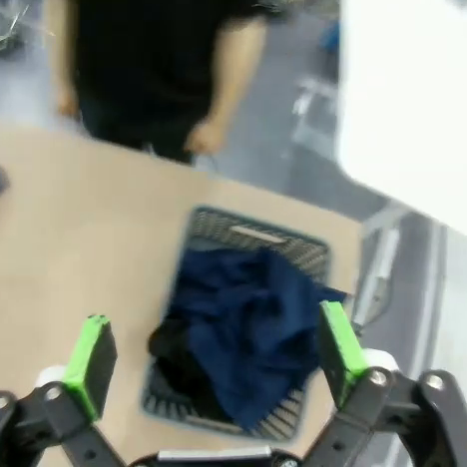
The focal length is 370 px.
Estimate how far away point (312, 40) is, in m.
2.042
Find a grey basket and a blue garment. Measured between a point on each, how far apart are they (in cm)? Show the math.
Grey basket: pixel (214, 228), depth ≈ 57.0 cm
Blue garment: pixel (248, 306), depth ≈ 39.3 cm
Gap across the image ≈ 10.0 cm
Depth gap = 57.0 - 39.3 = 17.7 cm
Distance = √(gap across the image² + depth gap²) = √(10.0² + 17.7²) = 20.3 cm
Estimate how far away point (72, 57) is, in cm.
67.1
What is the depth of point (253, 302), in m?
0.390
